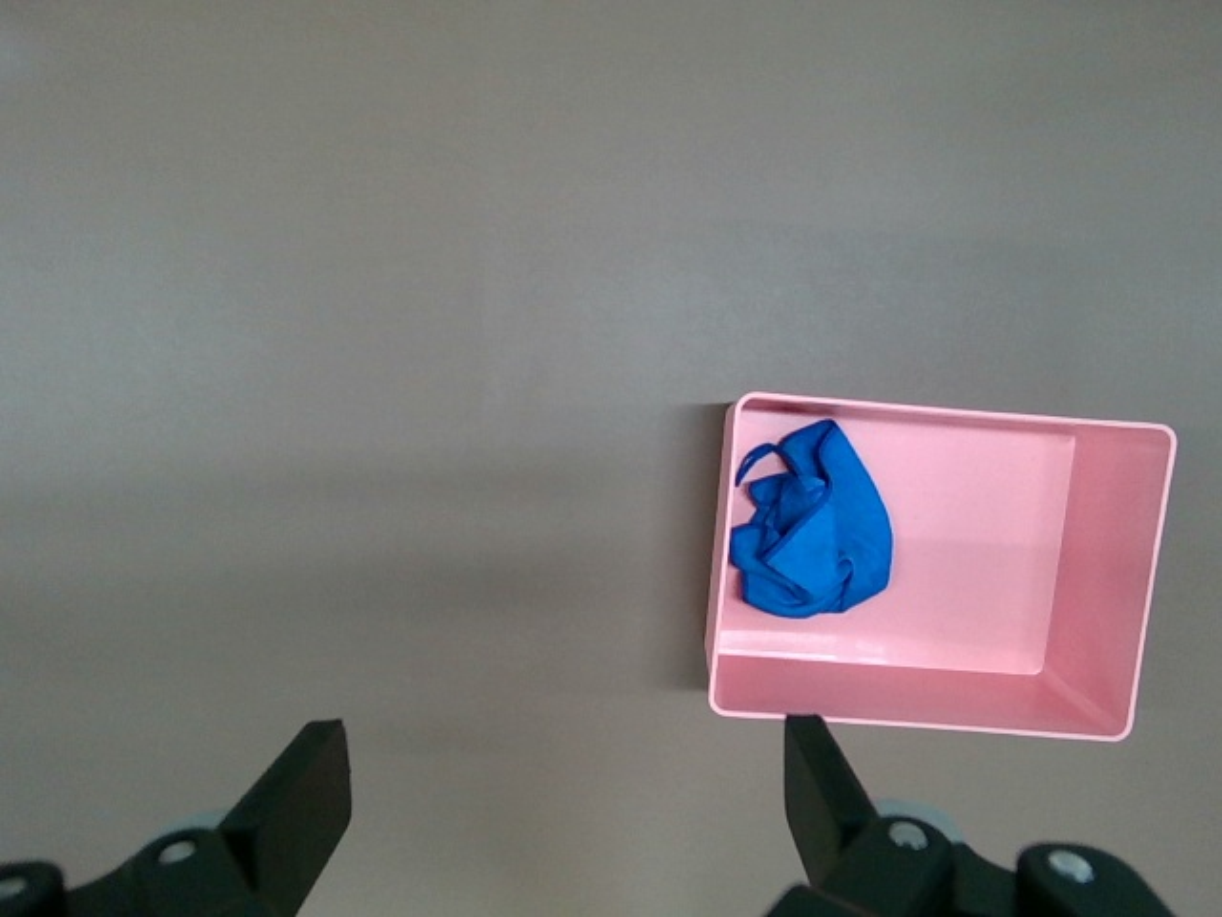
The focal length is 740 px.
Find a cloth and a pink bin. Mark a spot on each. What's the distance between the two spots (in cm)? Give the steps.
Cloth: at (812, 553), depth ≈ 59.1 cm
Pink bin: at (1007, 621), depth ≈ 64.4 cm
Gap in the image plane ≈ 19.8 cm
Depth gap = 64.4 - 59.1 = 5.3 cm
Total distance = √(gap in the image plane² + depth gap²) = √(19.8² + 5.3²) = 20.5 cm
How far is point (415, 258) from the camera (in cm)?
60.9
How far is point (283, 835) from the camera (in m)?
0.12
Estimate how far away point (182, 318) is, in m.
0.61
